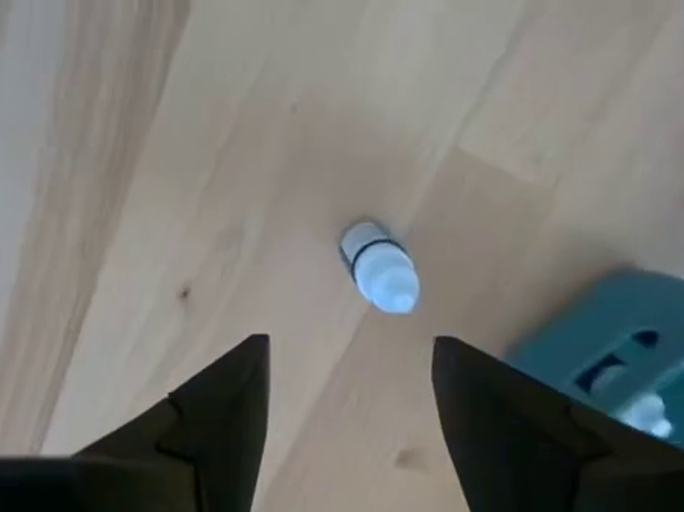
For a 3 cm opening, is the dropper bottle at (378,269) narrow enough? True or false?
=> True.
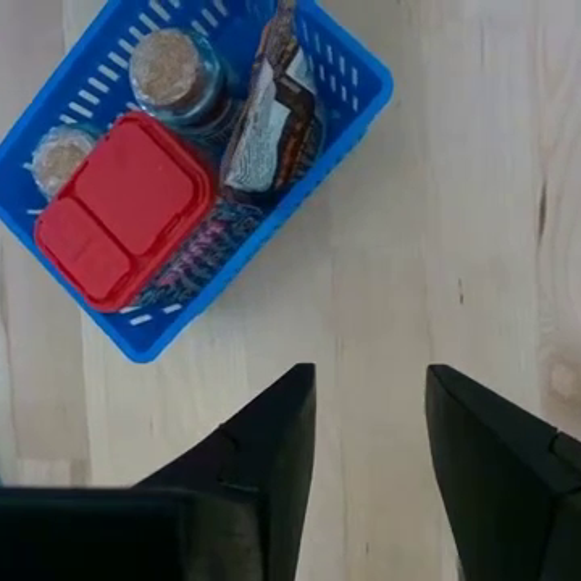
For a 5 cm opening, is the red-lidded box at (123,210) narrow enough? True or false?
=> False.
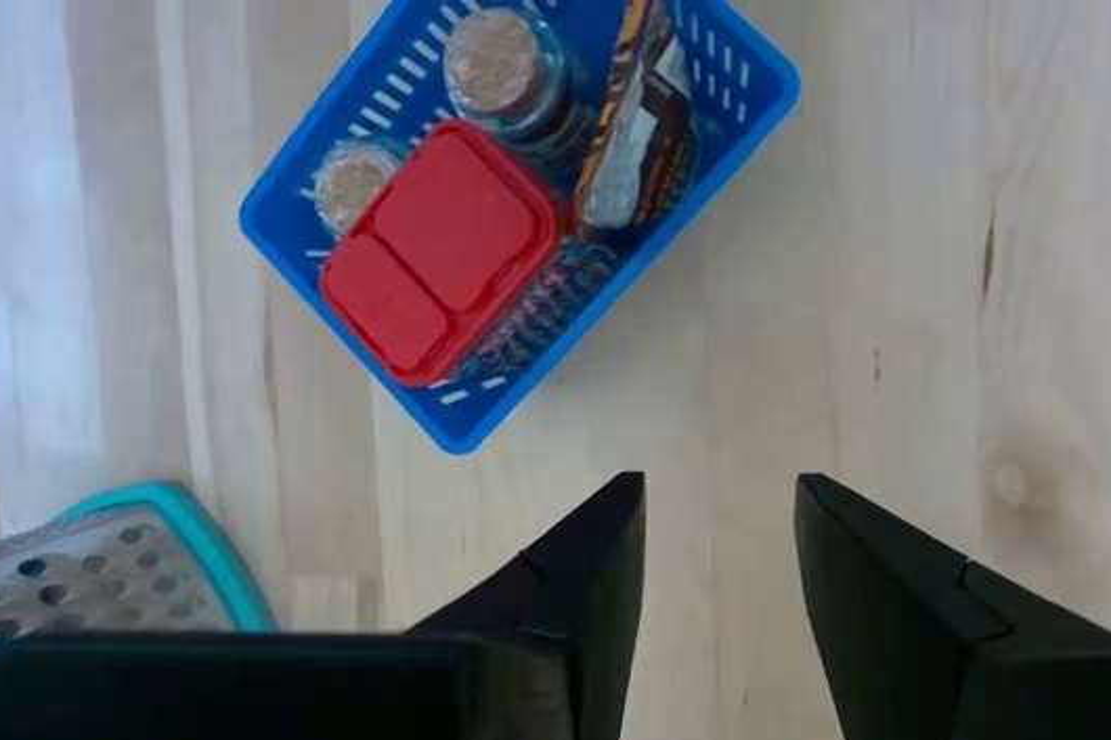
For a 3.2 cm opening, is the red-lidded container at (439,250) narrow enough? True or false?
=> False.
